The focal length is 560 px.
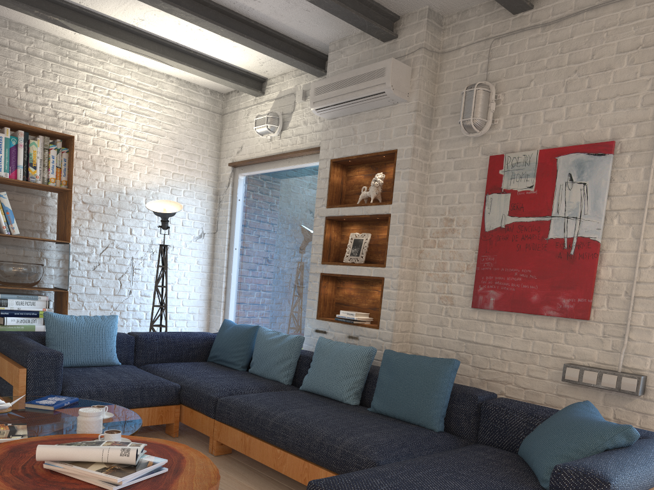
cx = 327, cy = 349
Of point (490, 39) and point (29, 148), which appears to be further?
point (29, 148)

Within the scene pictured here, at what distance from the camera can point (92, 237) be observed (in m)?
5.10

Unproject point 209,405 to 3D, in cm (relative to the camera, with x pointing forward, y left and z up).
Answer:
(364, 77, -37)

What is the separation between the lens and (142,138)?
5275mm

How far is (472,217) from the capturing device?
360 cm

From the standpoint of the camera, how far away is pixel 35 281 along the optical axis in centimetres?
452

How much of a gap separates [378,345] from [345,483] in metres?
1.89

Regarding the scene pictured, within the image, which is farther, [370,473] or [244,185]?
[244,185]

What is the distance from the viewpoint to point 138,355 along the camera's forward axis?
177 inches

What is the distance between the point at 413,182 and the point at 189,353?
2.35m

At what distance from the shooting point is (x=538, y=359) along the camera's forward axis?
3282 millimetres

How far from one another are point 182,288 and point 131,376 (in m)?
2.07

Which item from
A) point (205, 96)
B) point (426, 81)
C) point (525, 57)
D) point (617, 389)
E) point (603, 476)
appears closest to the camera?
point (603, 476)

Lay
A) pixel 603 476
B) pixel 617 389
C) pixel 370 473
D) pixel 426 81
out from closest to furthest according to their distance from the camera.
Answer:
pixel 603 476
pixel 370 473
pixel 617 389
pixel 426 81

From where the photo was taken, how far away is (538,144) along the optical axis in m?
3.27

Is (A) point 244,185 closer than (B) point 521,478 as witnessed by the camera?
No

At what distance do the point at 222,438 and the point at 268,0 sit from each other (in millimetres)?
2944

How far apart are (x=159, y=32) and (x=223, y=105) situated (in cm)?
137

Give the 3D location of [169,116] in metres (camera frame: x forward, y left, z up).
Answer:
(5.42, 1.53, 2.26)

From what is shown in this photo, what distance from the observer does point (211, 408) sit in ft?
11.9

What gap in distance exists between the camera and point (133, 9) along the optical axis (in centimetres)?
408

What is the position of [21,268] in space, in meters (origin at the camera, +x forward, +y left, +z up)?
(4.39, 2.41, 0.63)

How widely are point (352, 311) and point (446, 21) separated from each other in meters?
2.08
